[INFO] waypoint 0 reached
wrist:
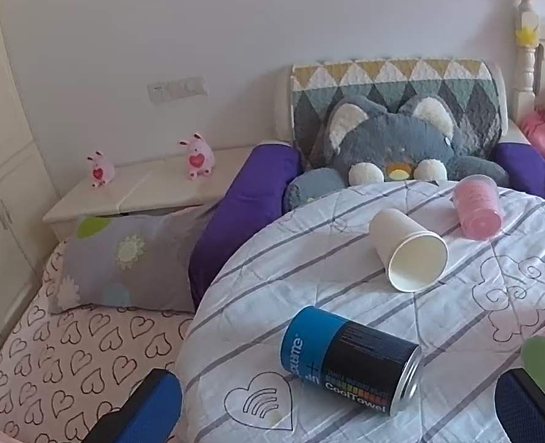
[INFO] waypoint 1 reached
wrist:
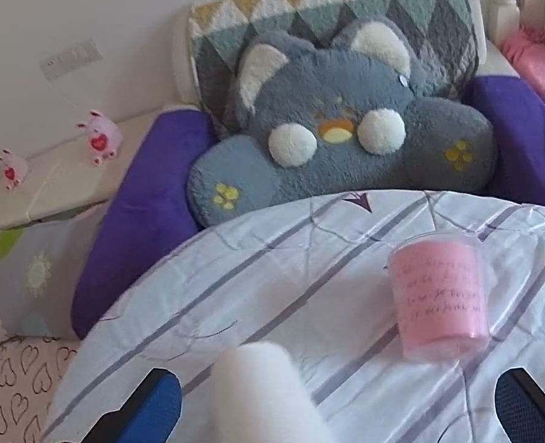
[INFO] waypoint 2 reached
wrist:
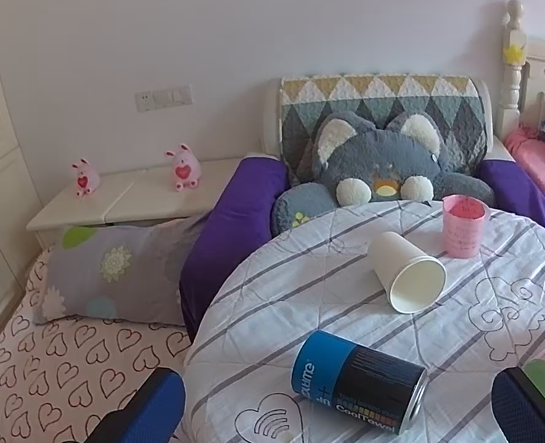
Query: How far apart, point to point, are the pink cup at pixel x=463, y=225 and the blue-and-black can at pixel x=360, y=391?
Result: 28.2 centimeters
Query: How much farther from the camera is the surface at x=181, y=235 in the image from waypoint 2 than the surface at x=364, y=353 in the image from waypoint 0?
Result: 86.5 centimeters
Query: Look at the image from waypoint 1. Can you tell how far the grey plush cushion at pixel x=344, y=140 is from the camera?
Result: 74.7 centimeters
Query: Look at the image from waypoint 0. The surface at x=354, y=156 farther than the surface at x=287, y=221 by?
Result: 48.6 centimeters
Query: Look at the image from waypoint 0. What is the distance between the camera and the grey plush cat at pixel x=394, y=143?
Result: 101.8 centimeters
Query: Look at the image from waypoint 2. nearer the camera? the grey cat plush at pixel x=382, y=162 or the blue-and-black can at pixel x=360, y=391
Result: The blue-and-black can
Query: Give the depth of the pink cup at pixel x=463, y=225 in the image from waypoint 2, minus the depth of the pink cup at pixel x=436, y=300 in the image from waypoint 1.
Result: 25.4 centimeters
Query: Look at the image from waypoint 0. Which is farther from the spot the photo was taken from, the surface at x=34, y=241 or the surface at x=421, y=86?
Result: The surface at x=34, y=241
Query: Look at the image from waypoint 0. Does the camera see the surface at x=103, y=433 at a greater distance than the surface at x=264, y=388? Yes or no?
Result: No
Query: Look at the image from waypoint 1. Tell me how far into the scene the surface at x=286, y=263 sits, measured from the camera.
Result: 31.7 centimeters
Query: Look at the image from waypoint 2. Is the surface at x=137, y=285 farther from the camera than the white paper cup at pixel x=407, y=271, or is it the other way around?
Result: The surface at x=137, y=285
